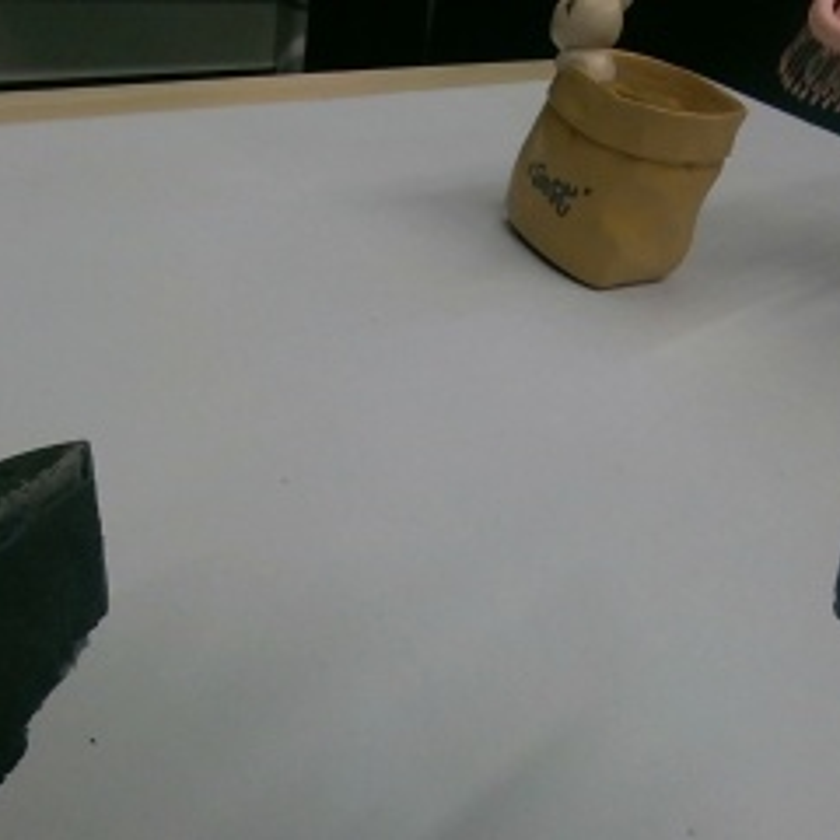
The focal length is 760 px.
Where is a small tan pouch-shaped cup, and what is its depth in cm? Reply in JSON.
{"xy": [631, 134], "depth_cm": 28.3}
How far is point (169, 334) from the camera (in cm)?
25.3
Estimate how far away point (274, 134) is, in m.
0.393
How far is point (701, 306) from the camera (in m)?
0.336
